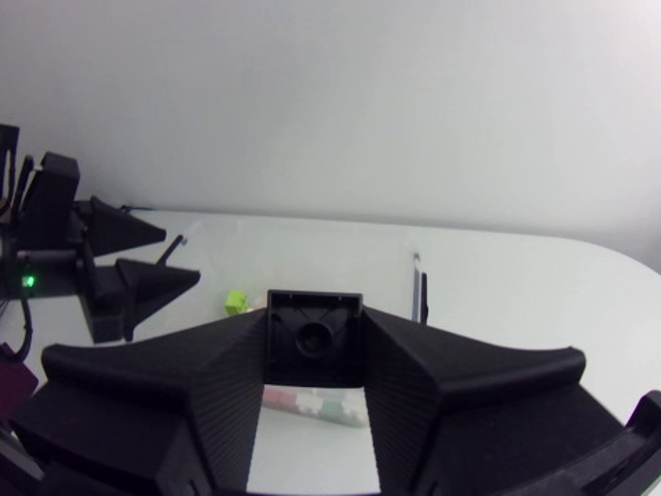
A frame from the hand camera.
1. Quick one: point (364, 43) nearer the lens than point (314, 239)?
Yes
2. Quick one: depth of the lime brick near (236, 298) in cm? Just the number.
42.2
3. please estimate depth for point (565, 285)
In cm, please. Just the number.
44.3
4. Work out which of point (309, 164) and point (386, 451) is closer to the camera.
point (386, 451)
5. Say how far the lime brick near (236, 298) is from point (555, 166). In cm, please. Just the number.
59.8
